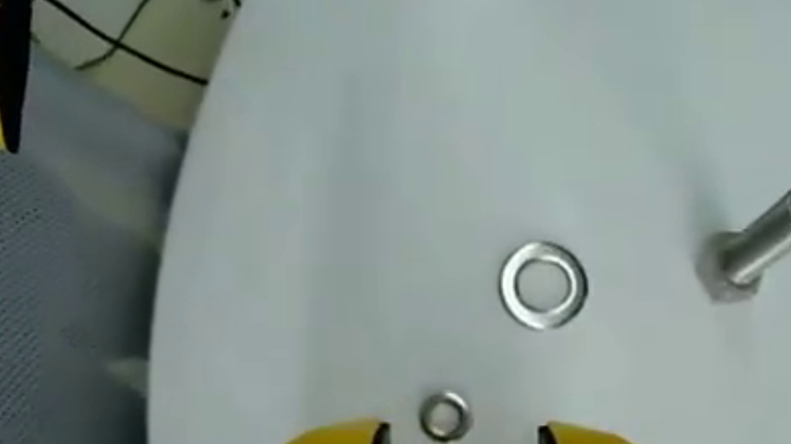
the depth at the small washer at 445,416? Give it in mm. Tell me briefly.
=> 151 mm from the camera.
the depth at the large washer at 546,284? Give it in mm. Tell me briefly.
=> 169 mm from the camera.
the depth at the large upright bolt at 769,238? Give it in mm. Tell me briefly.
=> 123 mm from the camera.
How wide is the small washer at 445,416, so I know how far to open the claw? Give it in mm. Tell me briefly.
=> 19 mm, roughly.
What's the 3D distance the large upright bolt at 769,238 to the small washer at 445,416? Give it in mm. Answer in a sentence.
=> My estimate is 137 mm.
